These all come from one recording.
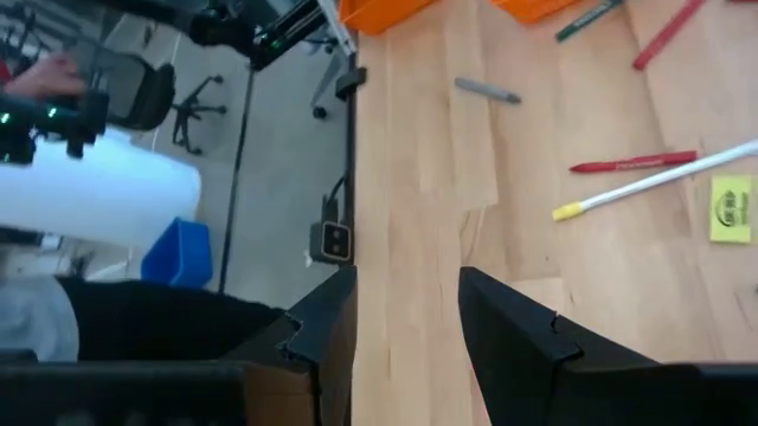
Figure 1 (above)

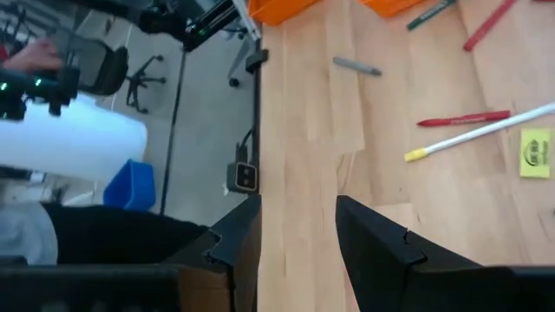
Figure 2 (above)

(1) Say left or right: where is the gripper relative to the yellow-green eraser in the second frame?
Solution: Left
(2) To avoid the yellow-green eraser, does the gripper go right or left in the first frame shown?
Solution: Left
